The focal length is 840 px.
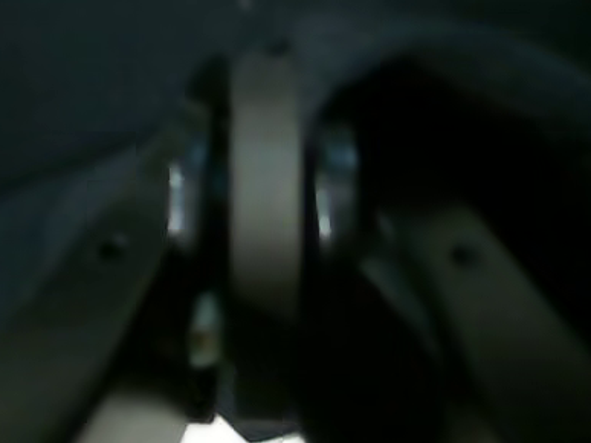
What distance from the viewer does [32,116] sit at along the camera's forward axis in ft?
0.946

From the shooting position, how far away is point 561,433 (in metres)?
0.064

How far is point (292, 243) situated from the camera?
97mm

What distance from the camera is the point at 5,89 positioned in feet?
0.971

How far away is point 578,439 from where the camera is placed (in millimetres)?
64
